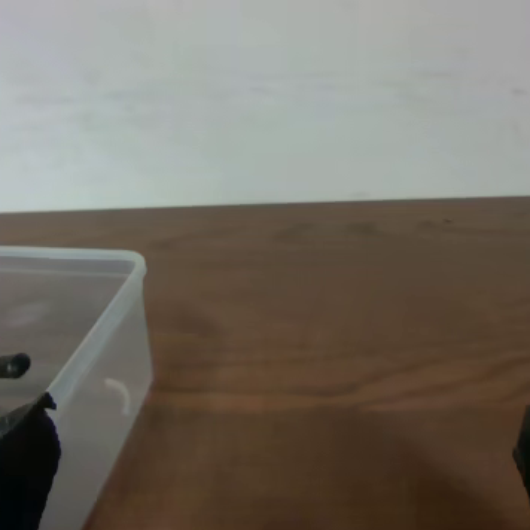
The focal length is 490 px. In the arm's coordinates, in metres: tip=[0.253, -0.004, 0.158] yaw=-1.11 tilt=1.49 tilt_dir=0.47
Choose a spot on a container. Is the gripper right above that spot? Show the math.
Container: pixel (43, 302)
Spot straight below the gripper: below the picture
Error right in the picture ≈ -0.172 m
Error up in the picture ≈ 0.211 m
Picture right, in the arm's axes = (cos(yaw), sin(yaw)) = (cos(-1.11), sin(-1.11)) = (0.445, -0.896)
Picture up, in the arm's axes = (-sin(yaw), cos(yaw)) = (0.896, 0.445)
Move = error right · picture right + error up · picture up = -0.172 · (0.445, -0.896) + 0.211 · (0.896, 0.445) = (0.113, 0.248) m
New position = tip + move = (0.253, -0.004) + (0.113, 0.248) = (0.366, 0.244) m
Length of the move = √(0.113² + 0.248²) = 0.273 m
Lined up (within 0.02 m)? 0.273 ≥ 0.02, so no
